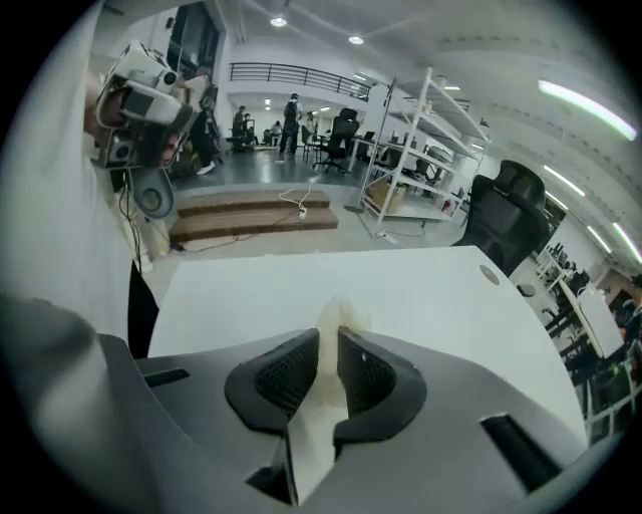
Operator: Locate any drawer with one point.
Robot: The camera can't see the drawer from here.
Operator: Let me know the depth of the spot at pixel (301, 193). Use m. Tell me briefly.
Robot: Seen from the camera, the spot at pixel (301, 193) lies at a depth of 1.86 m.
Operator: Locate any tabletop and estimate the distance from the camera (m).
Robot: (301, 291), 0.14 m
